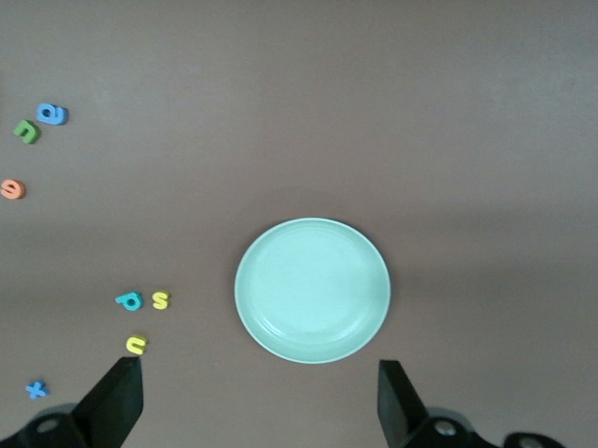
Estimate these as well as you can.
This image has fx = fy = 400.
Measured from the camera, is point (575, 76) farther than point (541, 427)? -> no
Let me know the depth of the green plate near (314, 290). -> 53.8 cm
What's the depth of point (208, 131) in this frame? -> 50.3 cm
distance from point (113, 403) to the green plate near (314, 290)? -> 42.3 cm
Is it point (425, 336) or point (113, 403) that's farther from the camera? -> point (425, 336)
